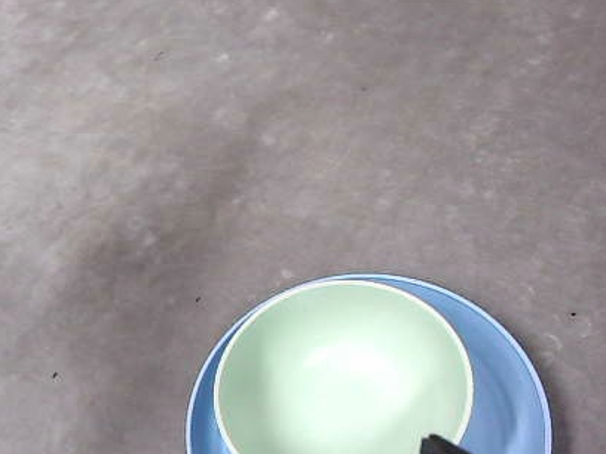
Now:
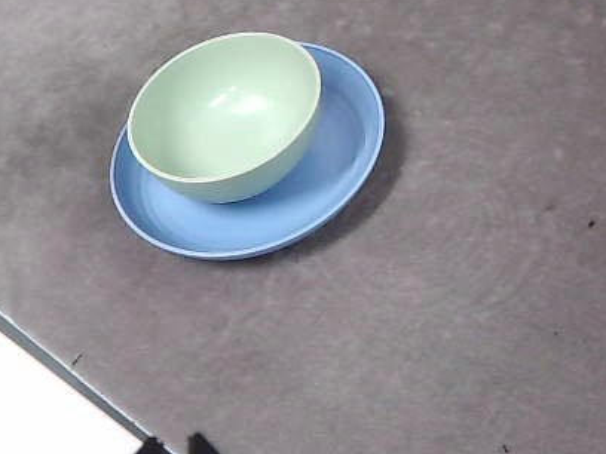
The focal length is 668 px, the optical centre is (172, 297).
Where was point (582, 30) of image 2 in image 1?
[467, 206]
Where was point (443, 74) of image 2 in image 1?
[339, 256]
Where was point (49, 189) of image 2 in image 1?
out of view
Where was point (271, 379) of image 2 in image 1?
out of view
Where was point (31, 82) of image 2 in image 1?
out of view
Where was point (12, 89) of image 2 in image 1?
out of view
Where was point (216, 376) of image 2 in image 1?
out of view
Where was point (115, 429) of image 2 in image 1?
out of view
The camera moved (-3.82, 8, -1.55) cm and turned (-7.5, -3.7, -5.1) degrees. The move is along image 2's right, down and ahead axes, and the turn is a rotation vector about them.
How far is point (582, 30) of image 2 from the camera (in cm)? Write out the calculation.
In image 1: (467, 206)
Lens distortion: small
With the camera's turn undone = (467, 206) rotated by (7.5, 3.7, 5.1) degrees = (540, 141)
Shift in y = 141 − 30 = 111 px
Pixels from centre = 141 − 297 = -156 px
Depth = (focal length × move down − pixels from centre × move ahead) / shift = (668 × 8 − (-156) × (-1.55)) / 111 = (5344 − 241.8) / 111 = 5102.2 / 111 = 46.0 cm
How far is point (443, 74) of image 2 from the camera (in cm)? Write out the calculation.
In image 1: (339, 256)
Lens distortion: small
With the camera's turn undone = (339, 256) rotated by (7.5, 3.7, 5.1) degrees = (396, 183)
Shift in y = 183 − 74 = 109 px
Pixels from centre = 183 − 297 = -114 px
Depth = (focal length × move down − pixels from centre × move ahead) / shift = (668 × 8 − (-114) × (-1.55)) / 109 = (5344 − 176.7) / 109 = 5167.3 / 109 = 47.4 cm
